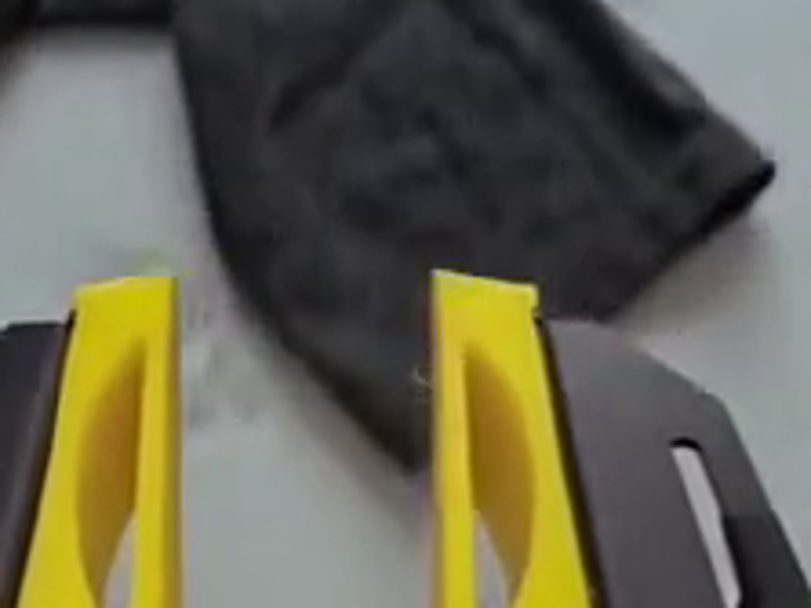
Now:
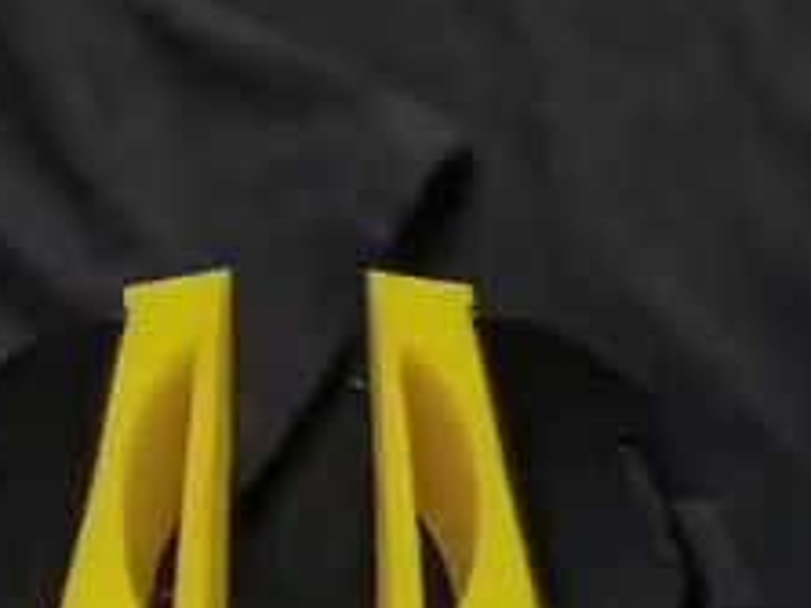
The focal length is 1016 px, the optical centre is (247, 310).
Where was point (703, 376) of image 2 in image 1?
out of view
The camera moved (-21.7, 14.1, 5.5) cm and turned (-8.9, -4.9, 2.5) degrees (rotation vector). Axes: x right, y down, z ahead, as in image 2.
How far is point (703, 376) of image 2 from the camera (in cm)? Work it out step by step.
Match in image 1: out of view, so can't triangulate
Depth ≈ 18.9 cm
